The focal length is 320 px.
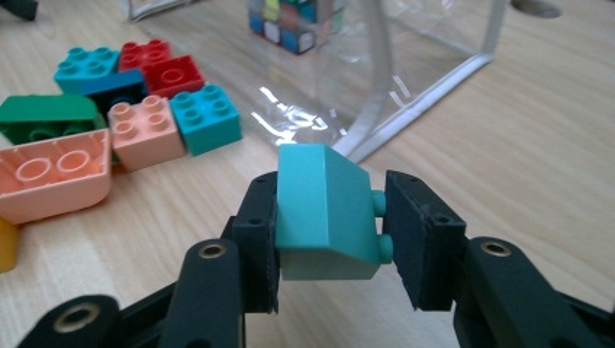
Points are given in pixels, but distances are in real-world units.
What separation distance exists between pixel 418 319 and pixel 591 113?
203mm

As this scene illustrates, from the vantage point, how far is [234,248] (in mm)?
67

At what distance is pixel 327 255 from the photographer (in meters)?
0.079

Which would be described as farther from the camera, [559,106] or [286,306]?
[559,106]

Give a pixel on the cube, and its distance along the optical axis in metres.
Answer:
(290, 18), 0.229 metres

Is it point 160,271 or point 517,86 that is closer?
point 160,271

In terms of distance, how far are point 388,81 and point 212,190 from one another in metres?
0.103

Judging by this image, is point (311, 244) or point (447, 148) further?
point (447, 148)

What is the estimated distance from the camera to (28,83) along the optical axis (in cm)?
21.6

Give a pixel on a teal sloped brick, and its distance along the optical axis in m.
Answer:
[324, 210], 0.080 m

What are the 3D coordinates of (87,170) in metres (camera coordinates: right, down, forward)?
(-0.103, -0.002, 0.147)

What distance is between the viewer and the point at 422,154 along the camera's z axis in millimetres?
188

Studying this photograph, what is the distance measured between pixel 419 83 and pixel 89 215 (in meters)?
0.224

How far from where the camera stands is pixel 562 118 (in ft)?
0.699

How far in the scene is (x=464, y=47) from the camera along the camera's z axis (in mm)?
268

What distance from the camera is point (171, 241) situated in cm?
14.7

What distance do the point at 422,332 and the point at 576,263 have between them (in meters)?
0.086

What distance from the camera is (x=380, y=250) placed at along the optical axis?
90 mm

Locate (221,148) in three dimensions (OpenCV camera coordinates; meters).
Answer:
(-0.050, -0.016, 0.185)
